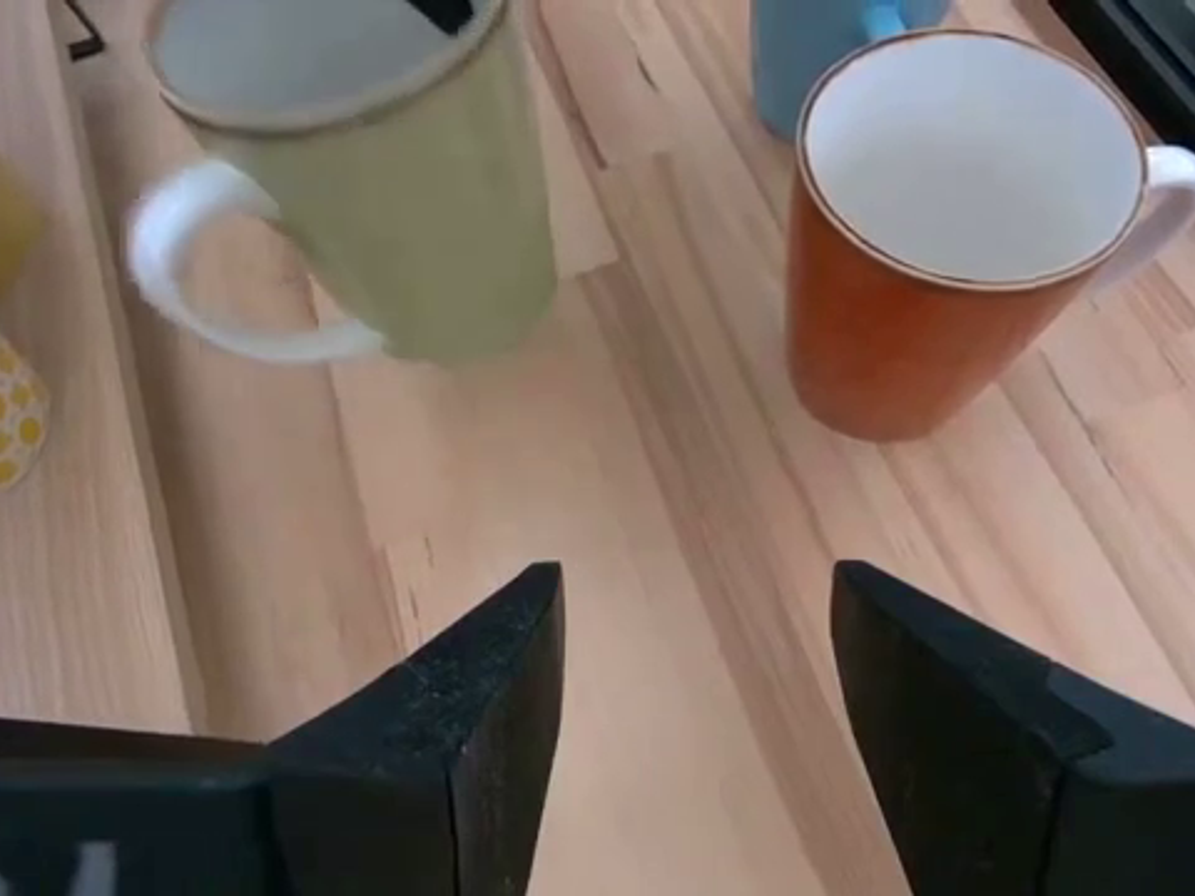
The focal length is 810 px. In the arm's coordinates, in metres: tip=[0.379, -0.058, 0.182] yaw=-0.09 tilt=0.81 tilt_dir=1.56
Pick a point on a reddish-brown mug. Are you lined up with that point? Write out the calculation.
Reddish-brown mug: at (989, 197)
Where the gripper would land if lowered vertically: (713, 739)
Gap right in the image ≈ 0.079 m
Gap up in the image ≈ 0.128 m
Image right, in the arm's axes = (cos(yaw), sin(yaw)) = (cos(-0.09), sin(-0.09)) = (0.996, -0.090)
Image up, in the arm's axes = (-sin(yaw), cos(yaw)) = (0.090, 0.996)
Move = gap right × image right + gap up × image up = 0.079 × (0.996, -0.090) + 0.128 × (0.090, 0.996) = (0.090, 0.120) m
Goal = tip + move = (0.379, -0.058) + (0.090, 0.120) = (0.469, 0.062) m
Distance to move = √(0.090² + 0.120²) = 0.150 m
Lined up (within 0.02 m)? 0.150 ≥ 0.02, so no
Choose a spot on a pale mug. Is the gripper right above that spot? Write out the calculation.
Pale mug: at (357, 113)
Where the gripper would land if lowered vertically: (713, 739)
Gap right in the image ≈ -0.079 m
Gap up in the image ≈ 0.122 m
Image right, in the arm's axes = (cos(yaw), sin(yaw)) = (cos(-0.09), sin(-0.09)) = (0.996, -0.090)
Image up, in the arm's axes = (-sin(yaw), cos(yaw)) = (0.090, 0.996)
Move = gap right × image right + gap up × image up = -0.079 × (0.996, -0.090) + 0.122 × (0.090, 0.996) = (-0.068, 0.129) m
Goal = tip + move = (0.379, -0.058) + (-0.068, 0.129) = (0.311, 0.071) m
Distance to move = √((-0.068)² + 0.129²) = 0.146 m
Lined up (within 0.02 m)? 0.146 ≥ 0.02, so no
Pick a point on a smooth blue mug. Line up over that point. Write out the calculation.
Smooth blue mug: at (790, 38)
Where the gripper would land if lowered vertically: (713, 739)
Gap right in the image ≈ 0.040 m
Gap up in the image ≈ 0.262 m
Image right, in the arm's axes = (cos(yaw), sin(yaw)) = (cos(-0.09), sin(-0.09)) = (0.996, -0.090)
Image up, in the arm's axes = (-sin(yaw), cos(yaw)) = (0.090, 0.996)
Move = gap right × image right + gap up × image up = 0.040 × (0.996, -0.090) + 0.262 × (0.090, 0.996) = (0.063, 0.257) m
Goal = tip + move = (0.379, -0.058) + (0.063, 0.257) = (0.442, 0.199) m
Distance to move = √(0.063² + 0.257²) = 0.265 m
Lined up before moving (within 0.02 m)? 0.265 ≥ 0.02, so no
